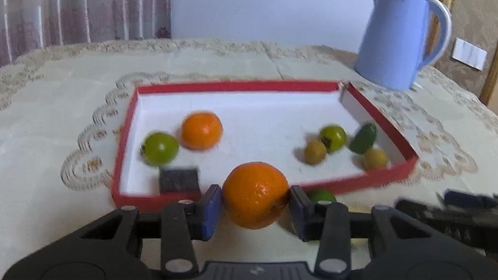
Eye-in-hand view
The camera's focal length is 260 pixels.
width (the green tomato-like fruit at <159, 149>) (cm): 3.6
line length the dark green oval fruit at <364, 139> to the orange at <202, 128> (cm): 18.7
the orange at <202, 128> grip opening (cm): 4.3
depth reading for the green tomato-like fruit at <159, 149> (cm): 23.2
